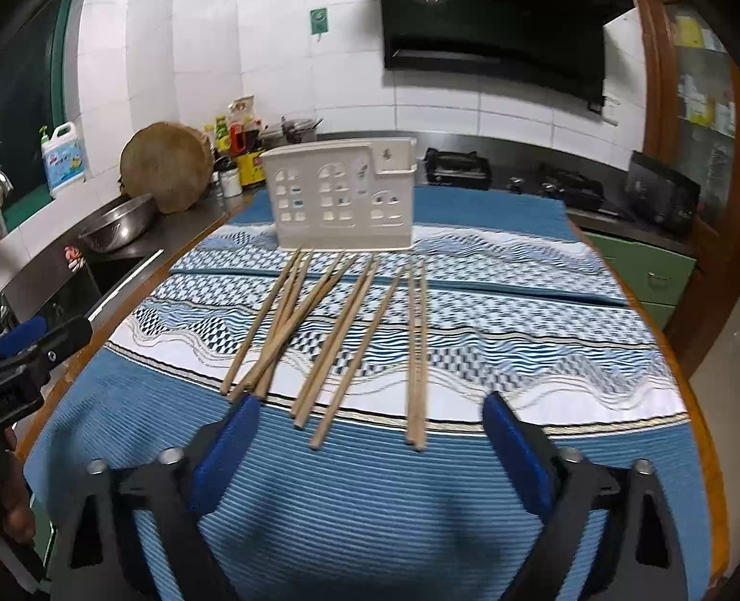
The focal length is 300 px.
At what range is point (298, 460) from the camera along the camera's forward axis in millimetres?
175

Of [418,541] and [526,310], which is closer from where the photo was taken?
[418,541]

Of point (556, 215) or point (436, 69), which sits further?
point (436, 69)

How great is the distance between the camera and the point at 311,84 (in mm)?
952

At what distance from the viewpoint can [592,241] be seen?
0.64 m

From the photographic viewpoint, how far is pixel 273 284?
0.35m

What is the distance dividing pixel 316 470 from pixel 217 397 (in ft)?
0.36

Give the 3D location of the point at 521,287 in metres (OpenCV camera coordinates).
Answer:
(0.174, -0.017, 0.310)

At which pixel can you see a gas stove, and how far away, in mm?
(514, 179), 731 mm

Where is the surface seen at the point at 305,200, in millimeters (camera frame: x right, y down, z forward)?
(-82, -127, 358)

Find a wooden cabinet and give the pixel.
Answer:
[707,131]

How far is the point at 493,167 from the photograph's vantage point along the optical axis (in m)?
0.99

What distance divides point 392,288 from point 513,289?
139 mm

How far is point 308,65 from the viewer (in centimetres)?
90.1

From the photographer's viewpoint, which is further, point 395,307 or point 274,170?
point 274,170

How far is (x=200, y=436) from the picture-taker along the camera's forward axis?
0.239ft

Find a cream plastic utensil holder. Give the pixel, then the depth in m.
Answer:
(343, 198), 0.351 m

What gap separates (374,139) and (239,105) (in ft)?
2.19

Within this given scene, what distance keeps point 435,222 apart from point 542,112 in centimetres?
95.1

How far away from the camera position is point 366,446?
183 millimetres

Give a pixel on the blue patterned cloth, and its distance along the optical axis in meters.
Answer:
(370, 516), 0.143 meters
